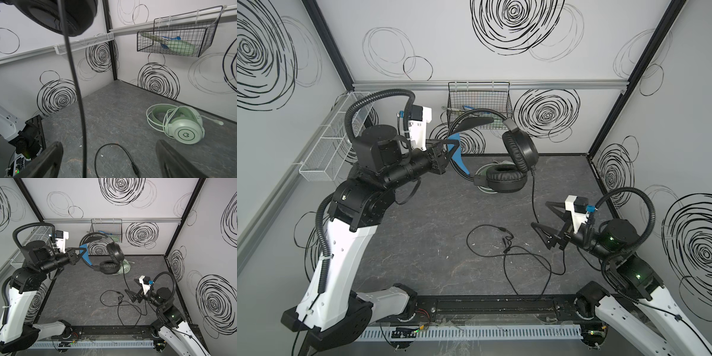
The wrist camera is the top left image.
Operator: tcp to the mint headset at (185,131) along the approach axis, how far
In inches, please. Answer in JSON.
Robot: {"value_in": 7.8}
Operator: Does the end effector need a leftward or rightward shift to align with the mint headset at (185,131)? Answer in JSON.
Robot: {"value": "right"}
